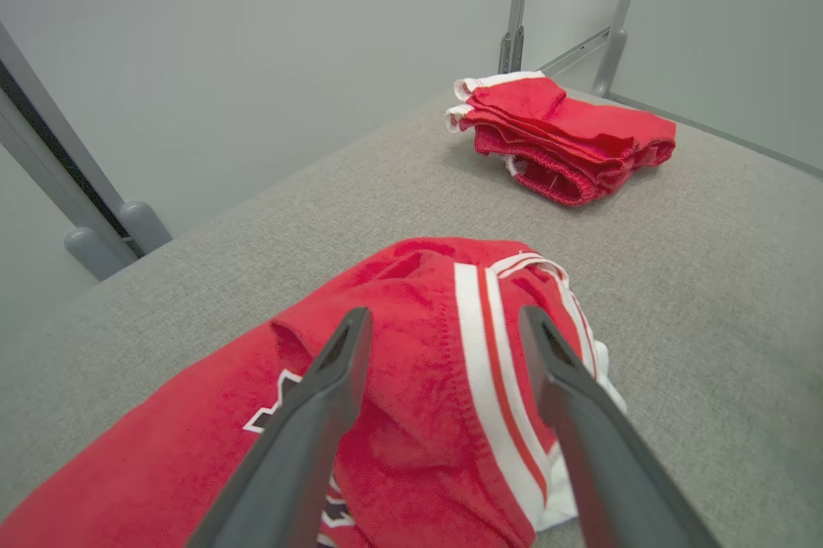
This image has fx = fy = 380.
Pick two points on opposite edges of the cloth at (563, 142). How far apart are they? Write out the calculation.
Real size ≈ 14.8 cm
Opposite edges: (461, 105), (636, 169)
Apparent size = √((636 − 461)² + (169 − 105)²) = 186 px
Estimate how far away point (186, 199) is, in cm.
54.8
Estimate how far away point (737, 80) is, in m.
0.702
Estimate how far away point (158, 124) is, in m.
0.470
